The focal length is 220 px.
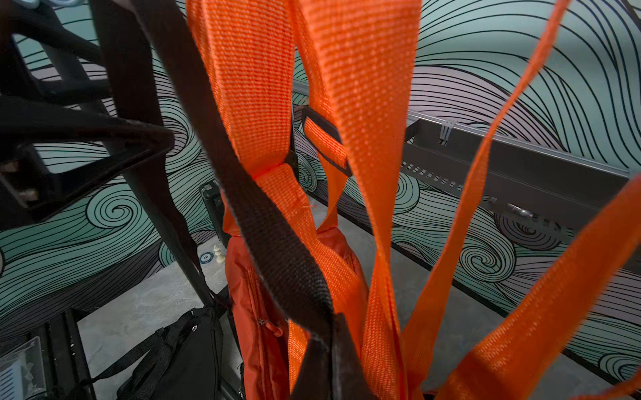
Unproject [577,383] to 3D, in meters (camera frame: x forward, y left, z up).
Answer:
(0.495, -0.556, -0.385)

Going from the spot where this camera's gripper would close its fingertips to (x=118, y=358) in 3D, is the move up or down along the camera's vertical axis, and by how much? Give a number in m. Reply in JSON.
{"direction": "down", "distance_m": 0.274}

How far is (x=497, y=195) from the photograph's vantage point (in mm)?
356

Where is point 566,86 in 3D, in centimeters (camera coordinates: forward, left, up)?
(36.9, -39.6, 17.2)

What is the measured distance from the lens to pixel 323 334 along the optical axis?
0.078 meters

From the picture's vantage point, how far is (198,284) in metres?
0.457

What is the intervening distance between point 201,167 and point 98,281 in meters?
0.376

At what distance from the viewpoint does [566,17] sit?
34.1cm

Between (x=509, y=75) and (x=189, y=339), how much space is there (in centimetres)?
79.2

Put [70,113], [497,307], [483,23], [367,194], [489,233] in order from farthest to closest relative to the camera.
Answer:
[497,307], [489,233], [483,23], [70,113], [367,194]

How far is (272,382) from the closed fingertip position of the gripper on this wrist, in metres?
0.262

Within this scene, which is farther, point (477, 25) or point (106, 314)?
point (106, 314)

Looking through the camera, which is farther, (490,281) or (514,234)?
(490,281)

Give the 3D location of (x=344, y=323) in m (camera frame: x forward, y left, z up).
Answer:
(0.087, -0.007, -0.046)

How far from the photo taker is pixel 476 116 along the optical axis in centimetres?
46.7

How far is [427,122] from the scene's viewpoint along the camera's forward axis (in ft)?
1.671

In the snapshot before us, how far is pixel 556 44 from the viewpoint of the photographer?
0.358 m

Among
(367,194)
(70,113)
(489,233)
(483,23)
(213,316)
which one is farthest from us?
(489,233)

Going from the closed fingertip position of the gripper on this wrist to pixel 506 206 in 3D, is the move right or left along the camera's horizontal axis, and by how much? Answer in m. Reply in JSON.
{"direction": "right", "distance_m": 0.282}

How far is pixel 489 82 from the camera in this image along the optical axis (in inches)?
17.00

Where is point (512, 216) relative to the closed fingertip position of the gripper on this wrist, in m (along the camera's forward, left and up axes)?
(0.258, -0.292, 0.023)

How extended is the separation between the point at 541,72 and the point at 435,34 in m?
0.195

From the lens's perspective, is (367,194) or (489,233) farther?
(489,233)

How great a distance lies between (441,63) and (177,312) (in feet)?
2.677

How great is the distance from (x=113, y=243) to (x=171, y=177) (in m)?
0.208

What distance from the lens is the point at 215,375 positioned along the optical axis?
0.437m

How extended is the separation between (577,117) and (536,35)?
0.478 feet
